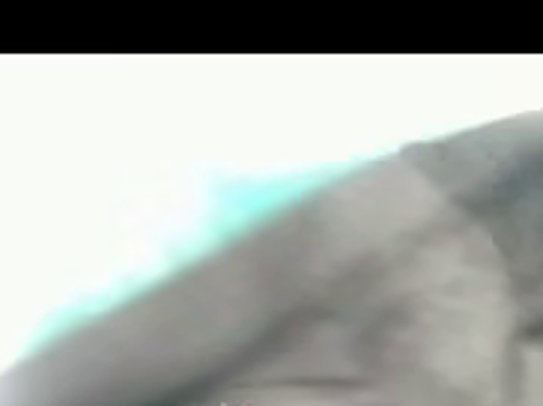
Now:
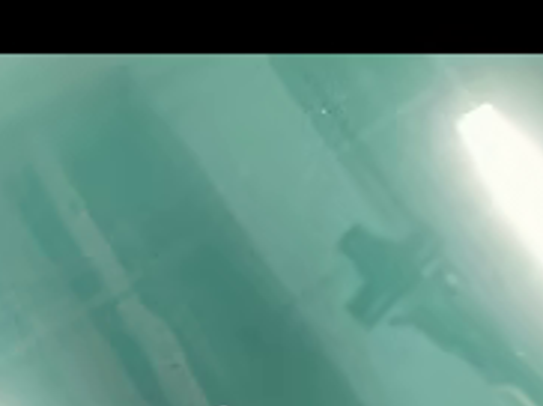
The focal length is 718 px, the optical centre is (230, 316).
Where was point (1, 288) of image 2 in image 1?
out of view
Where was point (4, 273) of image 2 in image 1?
out of view
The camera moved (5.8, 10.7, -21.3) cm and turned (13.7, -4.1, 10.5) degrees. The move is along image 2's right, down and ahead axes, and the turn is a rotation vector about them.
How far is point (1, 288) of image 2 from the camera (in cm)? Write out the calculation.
In image 1: out of view, so can't triangulate
Estimated depth ≈ 46.5 cm
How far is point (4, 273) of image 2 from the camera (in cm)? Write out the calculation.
In image 1: out of view, so can't triangulate
Estimated depth ≈ 46.8 cm
